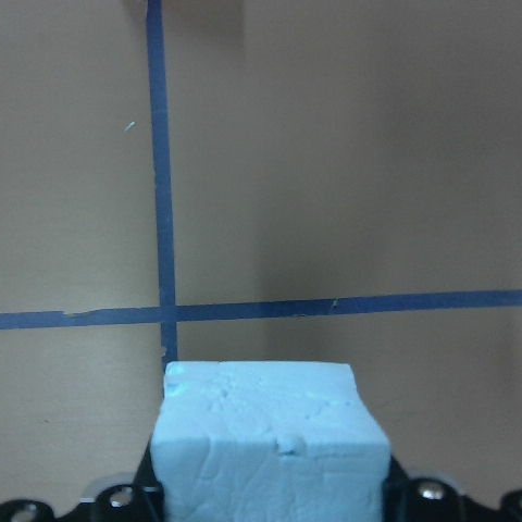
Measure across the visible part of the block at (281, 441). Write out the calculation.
Physical size: about 6.0 cm
Edge pixels: (151, 441), (388, 441)
Size in the image = 388 - 151 = 237 px
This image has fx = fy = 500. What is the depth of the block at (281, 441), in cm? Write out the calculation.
Depth = focal length * physical size / size in the image = 500 * 6.0 / 237 = 12.7 cm
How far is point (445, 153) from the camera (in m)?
0.294
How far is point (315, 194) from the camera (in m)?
0.298
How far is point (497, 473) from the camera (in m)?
0.308
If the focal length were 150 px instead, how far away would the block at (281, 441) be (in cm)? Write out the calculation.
Depth = focal length * physical size / size in the image = 150 * 6.0 / 237 = 3.8 cm
